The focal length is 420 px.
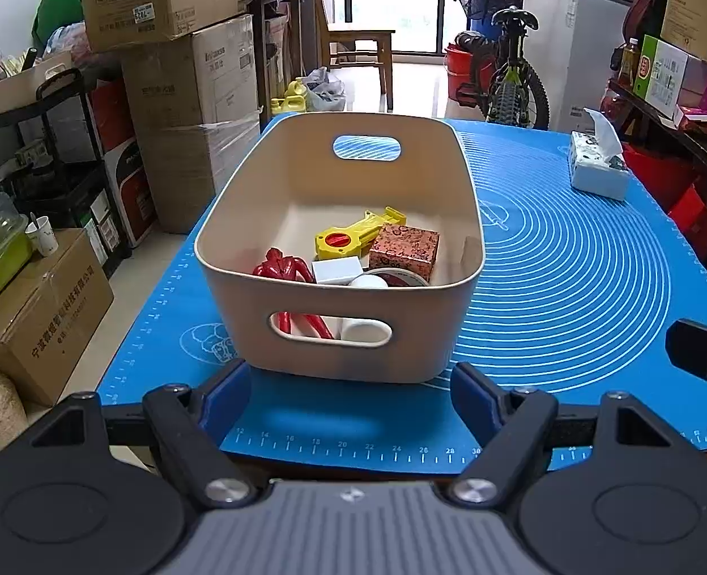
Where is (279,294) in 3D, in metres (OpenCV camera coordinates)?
(-0.046, 0.004, 0.256)

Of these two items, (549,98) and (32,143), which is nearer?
(32,143)

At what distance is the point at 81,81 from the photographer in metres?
0.821

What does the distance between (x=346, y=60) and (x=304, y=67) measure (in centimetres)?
37.1

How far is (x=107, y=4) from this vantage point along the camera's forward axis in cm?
70.0

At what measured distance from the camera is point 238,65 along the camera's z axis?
1.104 meters

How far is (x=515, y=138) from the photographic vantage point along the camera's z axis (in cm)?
71.1

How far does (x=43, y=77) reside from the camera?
682 mm

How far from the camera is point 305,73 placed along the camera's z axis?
200.1 cm

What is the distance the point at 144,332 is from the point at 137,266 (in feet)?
2.975

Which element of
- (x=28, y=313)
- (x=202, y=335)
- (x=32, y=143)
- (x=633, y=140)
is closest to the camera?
(x=202, y=335)

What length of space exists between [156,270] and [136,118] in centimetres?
44.5

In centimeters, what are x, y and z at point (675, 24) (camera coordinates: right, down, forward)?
(97.3, -77.4, 79.7)

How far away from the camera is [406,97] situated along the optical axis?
7.649ft

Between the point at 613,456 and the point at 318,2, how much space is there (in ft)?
7.178

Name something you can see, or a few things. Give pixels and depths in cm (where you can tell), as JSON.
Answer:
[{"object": "beige plastic basket", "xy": [295, 179], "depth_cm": 49.9}, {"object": "bicycle", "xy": [505, 66]}, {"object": "tissue box", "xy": [597, 162], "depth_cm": 53.1}, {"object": "white block", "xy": [336, 270], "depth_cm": 39.3}, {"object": "speckled red-brown box", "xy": [405, 248], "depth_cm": 39.1}, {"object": "blue mat", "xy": [568, 282], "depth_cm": 41.6}]

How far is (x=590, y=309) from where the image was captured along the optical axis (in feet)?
1.263

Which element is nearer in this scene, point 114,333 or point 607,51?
point 114,333
